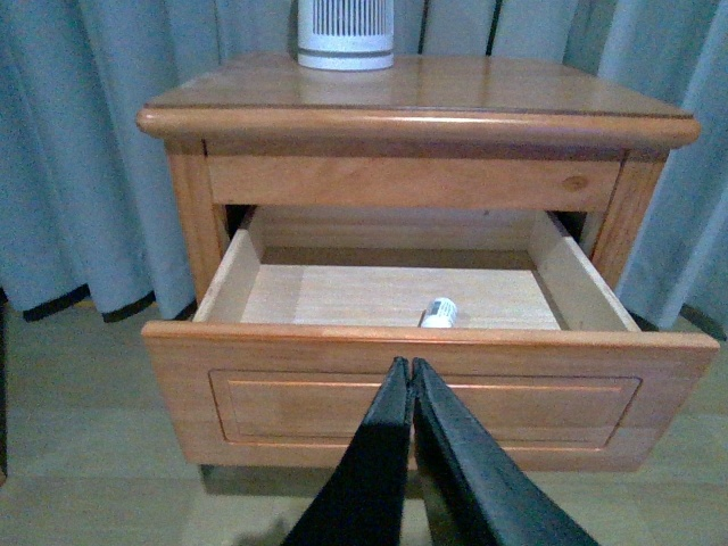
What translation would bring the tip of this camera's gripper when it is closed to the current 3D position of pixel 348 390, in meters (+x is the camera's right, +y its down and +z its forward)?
(-0.019, 0.057, 0.217)

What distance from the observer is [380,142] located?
0.404m

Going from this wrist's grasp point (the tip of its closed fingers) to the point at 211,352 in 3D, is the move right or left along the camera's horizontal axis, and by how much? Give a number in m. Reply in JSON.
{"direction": "left", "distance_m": 0.109}

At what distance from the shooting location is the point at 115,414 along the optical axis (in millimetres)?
727

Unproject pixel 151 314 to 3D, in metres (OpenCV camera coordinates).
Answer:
(-0.444, 0.073, 0.947)

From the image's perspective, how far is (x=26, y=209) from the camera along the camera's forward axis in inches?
31.55

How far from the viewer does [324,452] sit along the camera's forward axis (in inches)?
14.04

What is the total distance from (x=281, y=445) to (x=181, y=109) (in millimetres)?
291

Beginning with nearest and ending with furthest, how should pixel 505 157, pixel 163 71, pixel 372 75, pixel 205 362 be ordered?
pixel 205 362 < pixel 505 157 < pixel 372 75 < pixel 163 71

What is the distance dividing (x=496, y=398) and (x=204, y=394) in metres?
0.207

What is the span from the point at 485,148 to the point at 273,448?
12.31 inches

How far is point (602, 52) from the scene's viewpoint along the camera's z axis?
25.52 inches

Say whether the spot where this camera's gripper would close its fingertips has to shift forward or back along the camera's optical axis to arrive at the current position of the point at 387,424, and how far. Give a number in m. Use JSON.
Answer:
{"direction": "back", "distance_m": 0.025}

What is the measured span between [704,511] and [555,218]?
18.72 inches

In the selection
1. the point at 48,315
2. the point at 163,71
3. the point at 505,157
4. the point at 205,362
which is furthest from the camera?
the point at 48,315

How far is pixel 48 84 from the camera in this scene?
66.6 centimetres

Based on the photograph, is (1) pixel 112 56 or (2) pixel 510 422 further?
(1) pixel 112 56

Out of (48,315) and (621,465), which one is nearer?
(621,465)

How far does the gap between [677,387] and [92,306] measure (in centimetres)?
102.6

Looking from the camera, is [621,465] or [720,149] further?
[720,149]

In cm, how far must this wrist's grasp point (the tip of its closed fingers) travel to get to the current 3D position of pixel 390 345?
19.3

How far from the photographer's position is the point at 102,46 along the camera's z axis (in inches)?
25.04

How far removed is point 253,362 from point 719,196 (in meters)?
0.826

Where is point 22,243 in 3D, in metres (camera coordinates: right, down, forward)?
(-0.623, -0.065, 0.820)

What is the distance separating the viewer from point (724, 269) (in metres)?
0.887

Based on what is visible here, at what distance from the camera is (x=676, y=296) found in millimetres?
874

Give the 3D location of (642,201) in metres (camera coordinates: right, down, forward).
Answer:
(0.268, -0.075, 0.434)
